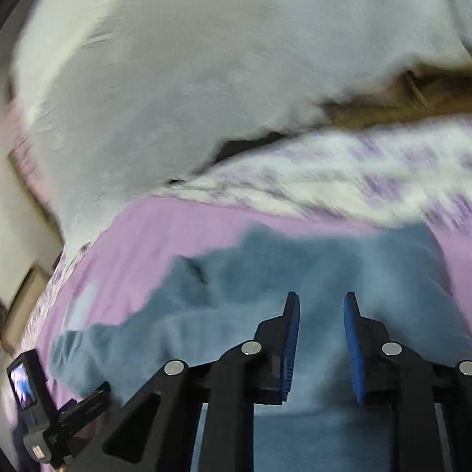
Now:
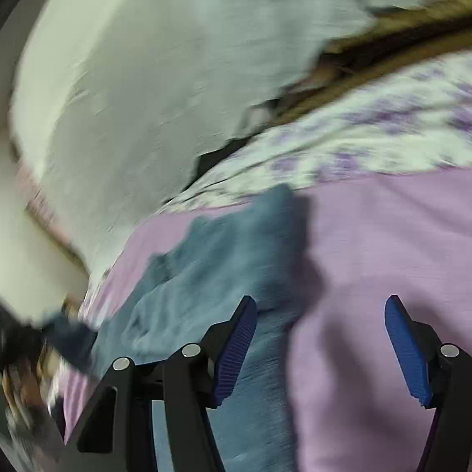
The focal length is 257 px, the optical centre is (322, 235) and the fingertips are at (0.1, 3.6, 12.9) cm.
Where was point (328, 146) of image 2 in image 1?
[440, 186]
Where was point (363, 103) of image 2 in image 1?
[470, 147]
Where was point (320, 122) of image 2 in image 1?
[421, 152]
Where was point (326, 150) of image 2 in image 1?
[439, 190]
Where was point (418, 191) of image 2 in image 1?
out of view
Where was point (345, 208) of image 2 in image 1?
out of view
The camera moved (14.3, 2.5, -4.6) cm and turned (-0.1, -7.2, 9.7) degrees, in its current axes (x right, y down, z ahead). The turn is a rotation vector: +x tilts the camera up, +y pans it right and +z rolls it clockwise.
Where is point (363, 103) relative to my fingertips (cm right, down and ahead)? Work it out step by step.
Same point in image 1: (470, 147)
Lens distortion: too large to triangulate
Depth by eye: about 28.5 cm
Right of the camera: about 5.0 cm
Down from the camera: about -16.5 cm
From the fingertips = (right, down, depth) - fingertips = (5.0, -16.5, 28.5) - (0.1, 3.6, 12.9) = (4.9, -20.1, 15.6) cm
Between the fingers? no
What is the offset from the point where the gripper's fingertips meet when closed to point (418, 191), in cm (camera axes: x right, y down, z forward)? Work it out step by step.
Same point in image 1: out of view, so can't triangulate
Depth by eye: about 17.7 cm
Right of the camera: about 7.0 cm
Down from the camera: about -3.2 cm
From the fingertips = (right, down, depth) - fingertips = (7.0, -3.2, 17.7) - (0.1, 3.6, 12.9) = (6.9, -6.8, 4.8) cm
Between the fingers? no
